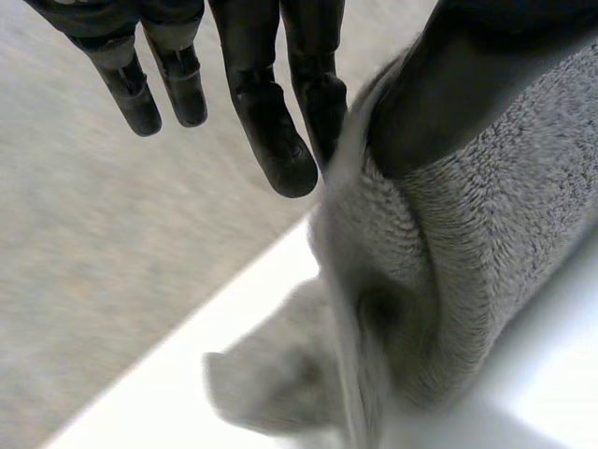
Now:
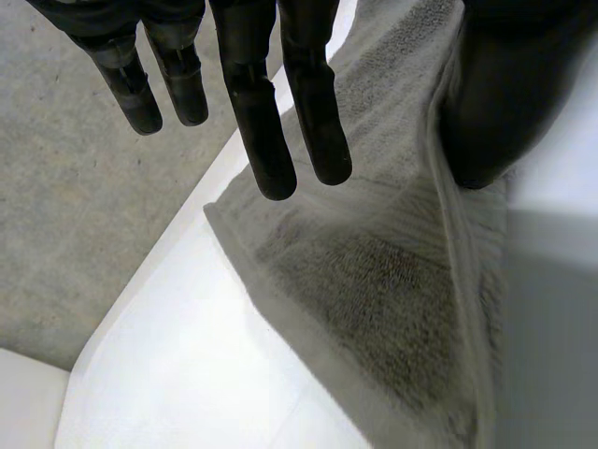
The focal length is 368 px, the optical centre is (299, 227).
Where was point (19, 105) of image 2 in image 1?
[58, 194]
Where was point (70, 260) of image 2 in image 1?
[45, 359]
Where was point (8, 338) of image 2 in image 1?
out of view
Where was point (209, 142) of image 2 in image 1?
[229, 264]
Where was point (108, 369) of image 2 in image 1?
out of view
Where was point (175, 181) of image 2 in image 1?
[183, 296]
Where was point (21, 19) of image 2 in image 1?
[91, 123]
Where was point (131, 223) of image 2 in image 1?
[124, 331]
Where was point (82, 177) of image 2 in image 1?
[91, 274]
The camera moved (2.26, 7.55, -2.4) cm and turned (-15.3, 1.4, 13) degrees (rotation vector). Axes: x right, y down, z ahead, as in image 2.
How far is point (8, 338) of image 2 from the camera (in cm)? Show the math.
In image 1: out of view, so can't triangulate
Depth ~ 57.7 cm
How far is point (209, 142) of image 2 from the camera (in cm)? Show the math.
In image 1: (229, 264)
Lens distortion: small
With the camera's turn undone = (229, 264) rotated by (15.3, -1.4, -13) degrees = (218, 182)
Shift in y = 182 - 142 = 40 px
Pixels from centre = 182 - 227 = -45 px
Depth = (focal length * move down - pixels from centre * move ahead) / shift = (368 * 7.55 - (-45) * (-2.4)) / 40 = (2778.4 - 108) / 40 = 2670.4 / 40 = 66.8 cm
